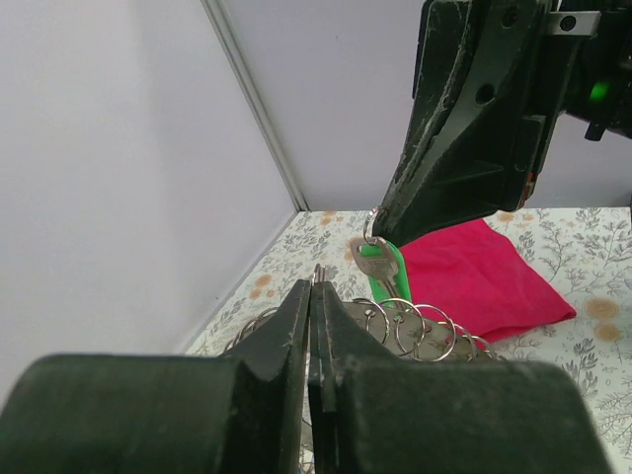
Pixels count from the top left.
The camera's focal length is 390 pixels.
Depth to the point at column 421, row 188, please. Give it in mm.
It's 168 mm away.
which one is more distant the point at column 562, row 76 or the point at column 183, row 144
The point at column 183, row 144 is further away.
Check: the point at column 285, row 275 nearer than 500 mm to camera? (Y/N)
N
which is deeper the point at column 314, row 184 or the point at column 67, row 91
I think the point at column 314, row 184.
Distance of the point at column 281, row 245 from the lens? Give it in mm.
Looks like 943 mm.
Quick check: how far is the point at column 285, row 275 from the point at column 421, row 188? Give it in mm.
Just about 688 mm.
